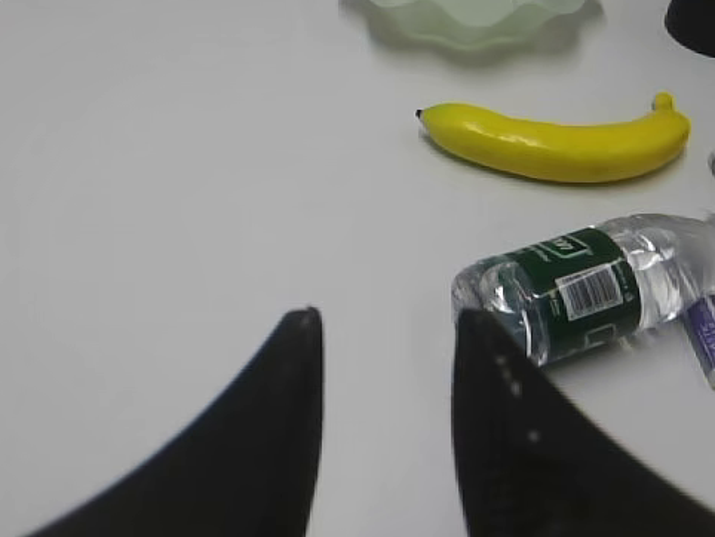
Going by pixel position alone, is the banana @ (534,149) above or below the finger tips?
above
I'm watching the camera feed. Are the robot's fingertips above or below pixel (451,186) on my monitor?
below
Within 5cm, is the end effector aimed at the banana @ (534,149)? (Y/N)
N
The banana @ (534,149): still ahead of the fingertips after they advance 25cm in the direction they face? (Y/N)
Y
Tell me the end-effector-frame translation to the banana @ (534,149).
9.9cm right, then 8.1cm down, then 33.1cm forward
